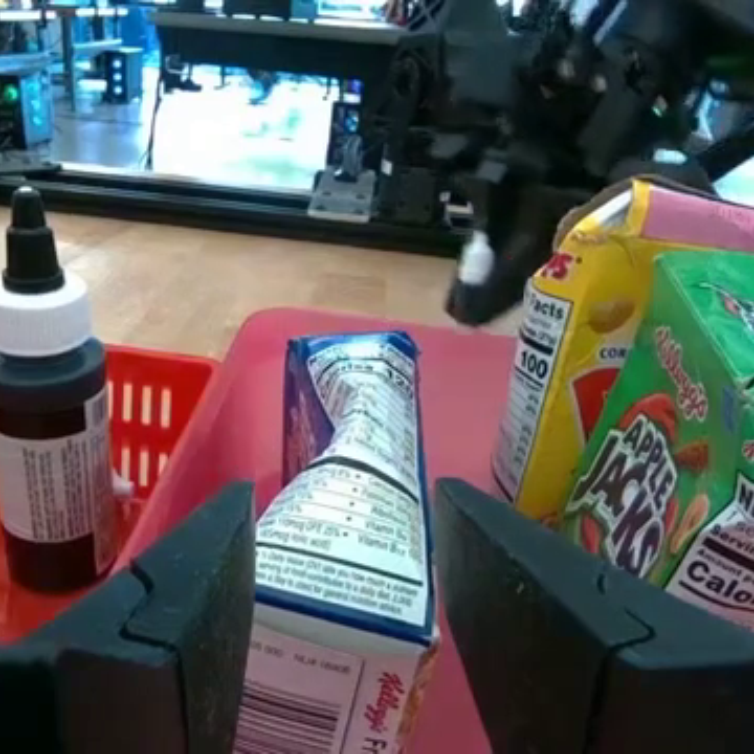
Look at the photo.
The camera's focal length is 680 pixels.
- Seen from the camera, to align the gripper with the dark bottle at (42, 355), should I move the dark bottle at (42, 355) left or right?
= right
- If this photo were rotated a quarter turn clockwise, which part would the dark bottle at (42, 355) end up in, top or bottom?
= top
